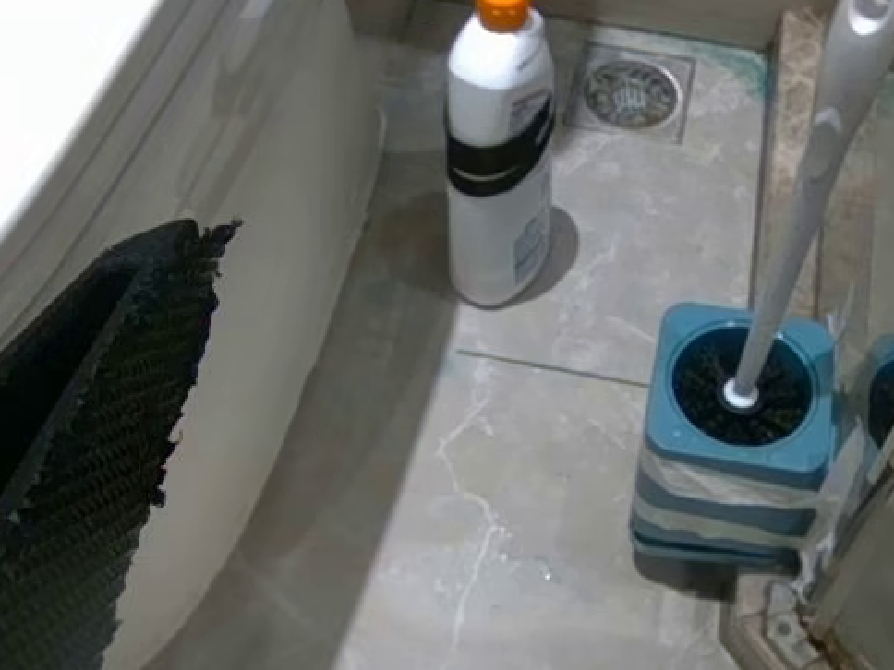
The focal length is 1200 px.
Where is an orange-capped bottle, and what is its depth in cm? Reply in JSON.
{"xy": [497, 150], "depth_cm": 74.8}
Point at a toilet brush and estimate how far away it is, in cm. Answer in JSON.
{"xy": [817, 163], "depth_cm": 48.6}
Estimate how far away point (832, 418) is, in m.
0.626
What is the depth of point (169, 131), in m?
0.434
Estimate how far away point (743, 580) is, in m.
0.710
